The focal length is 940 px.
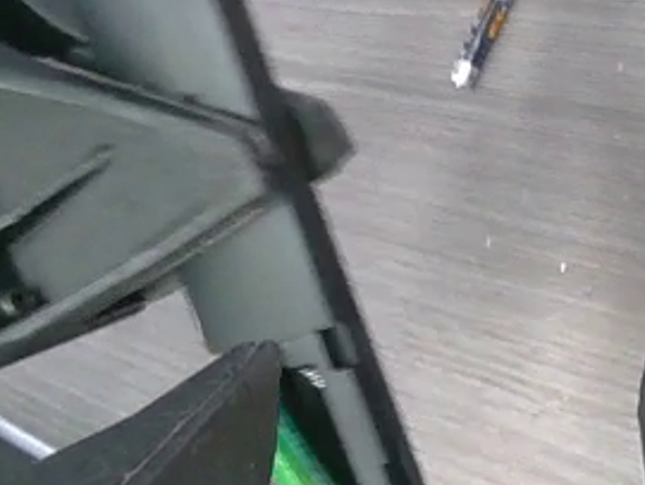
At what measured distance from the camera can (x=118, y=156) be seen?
7.55 inches

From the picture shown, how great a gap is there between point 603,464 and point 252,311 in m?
0.196

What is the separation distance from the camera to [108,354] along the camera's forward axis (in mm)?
519

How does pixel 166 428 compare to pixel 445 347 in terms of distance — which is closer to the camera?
pixel 166 428

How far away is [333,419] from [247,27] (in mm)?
78

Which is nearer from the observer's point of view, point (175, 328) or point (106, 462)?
point (106, 462)

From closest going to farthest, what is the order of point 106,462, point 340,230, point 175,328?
point 106,462, point 340,230, point 175,328

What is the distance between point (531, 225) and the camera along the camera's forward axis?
359 millimetres

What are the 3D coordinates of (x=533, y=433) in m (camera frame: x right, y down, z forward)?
(0.082, 0.074, 0.353)

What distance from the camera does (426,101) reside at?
395mm

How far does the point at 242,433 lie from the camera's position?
13.4 centimetres

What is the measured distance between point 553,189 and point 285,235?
0.196 m

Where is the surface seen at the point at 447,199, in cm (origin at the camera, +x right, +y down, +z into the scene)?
(5.2, -1.8, 38.5)

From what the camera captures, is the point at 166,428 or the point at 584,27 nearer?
the point at 166,428

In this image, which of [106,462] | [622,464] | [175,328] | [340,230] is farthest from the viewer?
[175,328]

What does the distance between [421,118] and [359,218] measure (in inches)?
2.07

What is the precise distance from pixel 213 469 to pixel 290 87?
342 mm

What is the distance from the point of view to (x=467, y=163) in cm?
38.0

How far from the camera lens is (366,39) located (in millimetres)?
417

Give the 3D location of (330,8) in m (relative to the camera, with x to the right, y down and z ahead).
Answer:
(0.005, -0.106, 0.432)

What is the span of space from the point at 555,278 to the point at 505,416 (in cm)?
5.9

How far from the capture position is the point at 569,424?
0.344m

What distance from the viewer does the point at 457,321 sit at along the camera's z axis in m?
0.379
